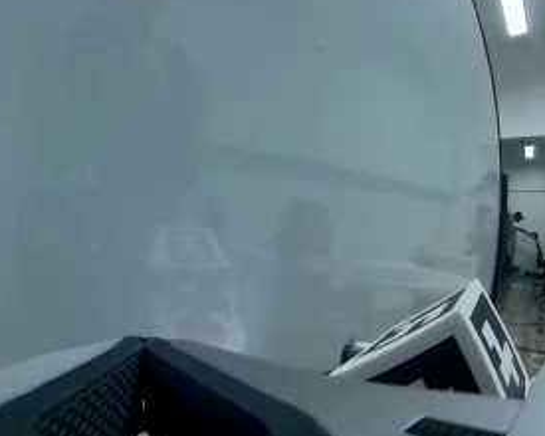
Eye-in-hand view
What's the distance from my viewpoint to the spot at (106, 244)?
6.4 inches

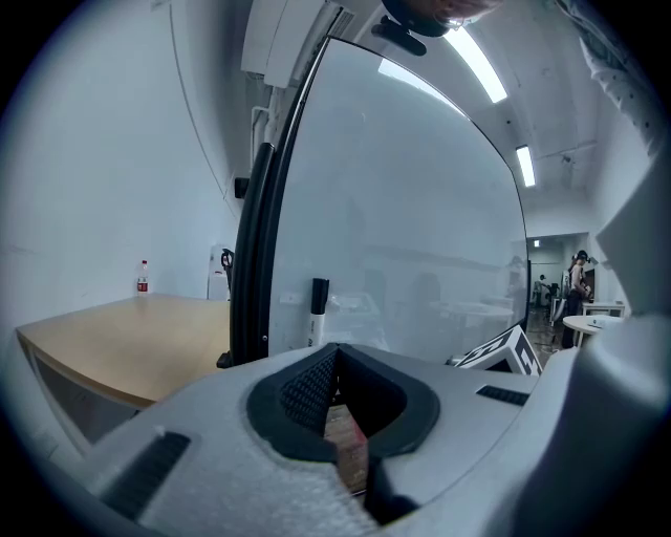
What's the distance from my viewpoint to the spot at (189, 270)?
54.8 inches

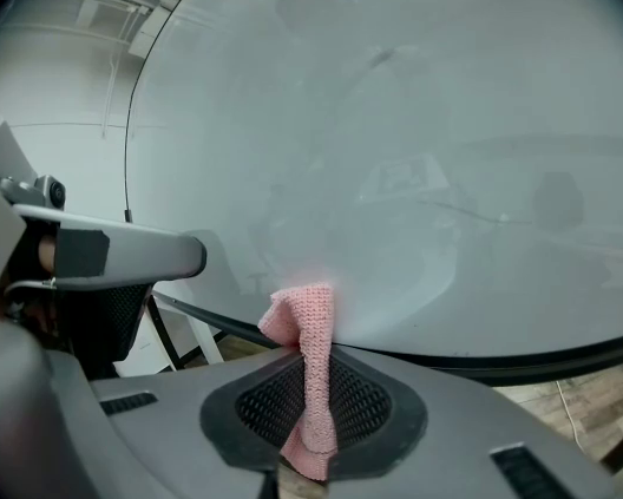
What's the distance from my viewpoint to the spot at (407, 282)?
2.8 inches

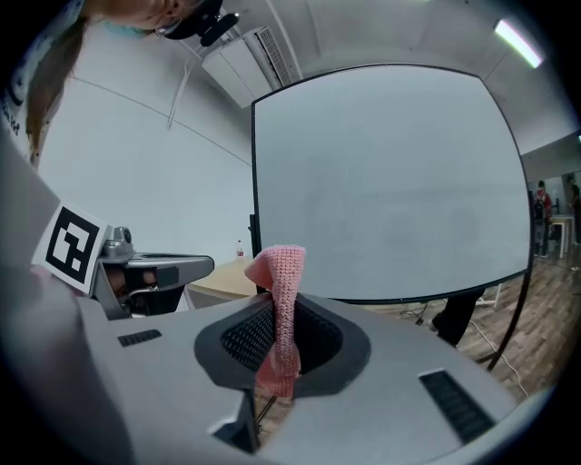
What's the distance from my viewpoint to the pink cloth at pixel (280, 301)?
3.6 inches

